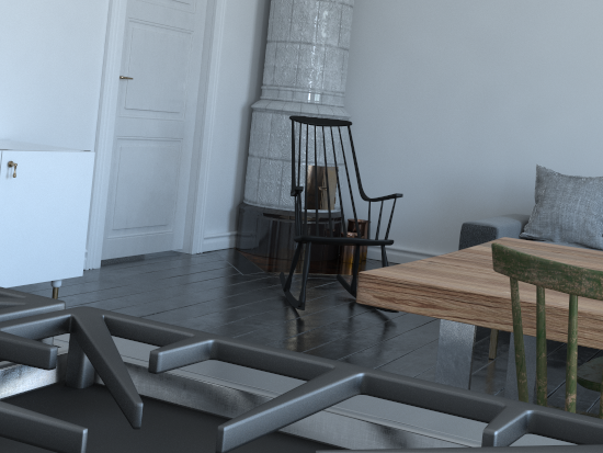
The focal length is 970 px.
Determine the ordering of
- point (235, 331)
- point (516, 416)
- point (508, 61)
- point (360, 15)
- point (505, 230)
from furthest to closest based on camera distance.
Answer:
point (360, 15) → point (508, 61) → point (505, 230) → point (235, 331) → point (516, 416)

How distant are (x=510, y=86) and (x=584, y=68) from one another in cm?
53

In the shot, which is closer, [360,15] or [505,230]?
[505,230]

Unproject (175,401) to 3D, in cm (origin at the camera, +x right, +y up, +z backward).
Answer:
(-6, -9, -50)

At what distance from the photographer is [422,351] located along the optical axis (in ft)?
14.6

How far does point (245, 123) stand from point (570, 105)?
2.32 meters

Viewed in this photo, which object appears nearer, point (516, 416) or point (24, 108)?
point (516, 416)

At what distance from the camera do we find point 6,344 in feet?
1.47

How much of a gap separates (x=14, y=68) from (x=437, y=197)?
10.3 feet

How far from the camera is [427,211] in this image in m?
6.94

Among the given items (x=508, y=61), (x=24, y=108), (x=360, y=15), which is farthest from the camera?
(x=360, y=15)

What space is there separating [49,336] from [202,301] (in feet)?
15.3

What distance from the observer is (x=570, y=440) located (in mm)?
401

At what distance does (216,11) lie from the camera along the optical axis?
6.44 m

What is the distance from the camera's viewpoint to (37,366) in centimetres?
44

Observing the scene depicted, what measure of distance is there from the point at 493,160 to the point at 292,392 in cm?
644

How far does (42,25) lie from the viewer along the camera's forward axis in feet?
16.8

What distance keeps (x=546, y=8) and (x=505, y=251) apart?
5108 millimetres

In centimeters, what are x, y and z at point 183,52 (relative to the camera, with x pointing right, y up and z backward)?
(-78, 115, -633)

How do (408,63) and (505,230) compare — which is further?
(408,63)

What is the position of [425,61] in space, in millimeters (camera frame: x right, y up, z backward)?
(899, 1187, -6871)

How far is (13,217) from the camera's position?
4.41 m

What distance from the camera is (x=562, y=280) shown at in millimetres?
1659
